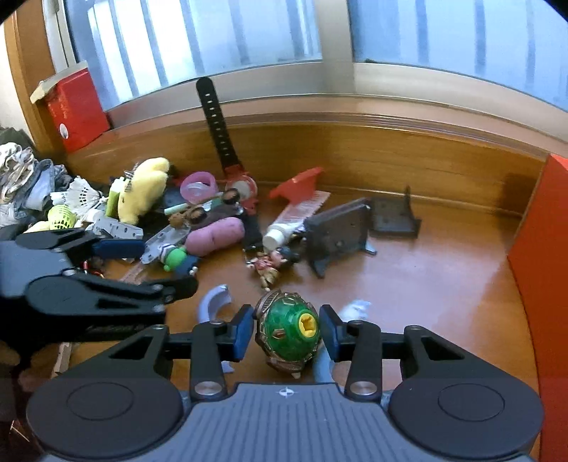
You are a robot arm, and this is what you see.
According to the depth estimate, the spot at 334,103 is 295 mm from the camera.
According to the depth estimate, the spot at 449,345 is 71 mm from the camera.
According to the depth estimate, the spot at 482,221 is 242 mm from the camera.
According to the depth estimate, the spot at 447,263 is 214 mm from the camera.
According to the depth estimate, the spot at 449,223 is 250 mm from the camera.
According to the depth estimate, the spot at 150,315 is 136 mm from the camera.
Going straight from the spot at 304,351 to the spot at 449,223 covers 223 mm.
